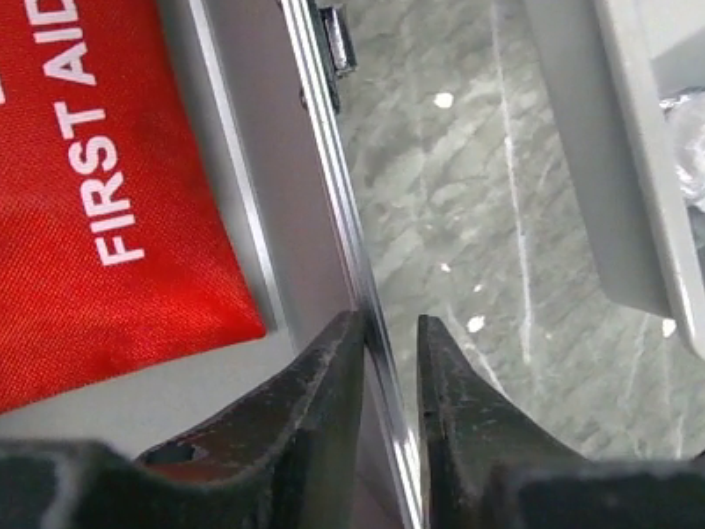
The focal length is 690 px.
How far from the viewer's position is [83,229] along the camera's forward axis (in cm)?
21.0

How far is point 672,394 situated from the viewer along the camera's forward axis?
1.088ft

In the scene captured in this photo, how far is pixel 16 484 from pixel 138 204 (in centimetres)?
18.8

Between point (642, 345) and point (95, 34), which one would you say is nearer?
point (95, 34)

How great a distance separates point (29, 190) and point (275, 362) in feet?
0.318

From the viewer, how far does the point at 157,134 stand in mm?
217

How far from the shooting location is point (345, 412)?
0.119m

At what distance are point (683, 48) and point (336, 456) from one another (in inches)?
5.21

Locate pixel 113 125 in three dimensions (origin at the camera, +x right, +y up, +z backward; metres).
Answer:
(-0.071, 0.041, -0.211)

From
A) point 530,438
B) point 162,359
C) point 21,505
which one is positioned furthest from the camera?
point 162,359

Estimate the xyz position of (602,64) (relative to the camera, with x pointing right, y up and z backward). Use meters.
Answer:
(0.047, 0.038, -0.125)

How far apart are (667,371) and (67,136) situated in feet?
0.927

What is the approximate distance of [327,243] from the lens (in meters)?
0.157

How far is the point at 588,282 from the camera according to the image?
0.308 meters

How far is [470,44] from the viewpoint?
27.7 cm

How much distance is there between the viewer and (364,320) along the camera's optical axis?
14.5 centimetres

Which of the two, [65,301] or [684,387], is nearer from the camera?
[65,301]

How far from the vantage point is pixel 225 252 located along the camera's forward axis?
228 millimetres

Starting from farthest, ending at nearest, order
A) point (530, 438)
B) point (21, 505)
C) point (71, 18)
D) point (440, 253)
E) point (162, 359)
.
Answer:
point (440, 253), point (162, 359), point (71, 18), point (530, 438), point (21, 505)

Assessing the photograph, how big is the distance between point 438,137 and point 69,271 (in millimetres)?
146

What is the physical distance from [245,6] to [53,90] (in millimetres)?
72

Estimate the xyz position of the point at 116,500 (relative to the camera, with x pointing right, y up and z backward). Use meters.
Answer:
(-0.014, -0.014, -0.041)
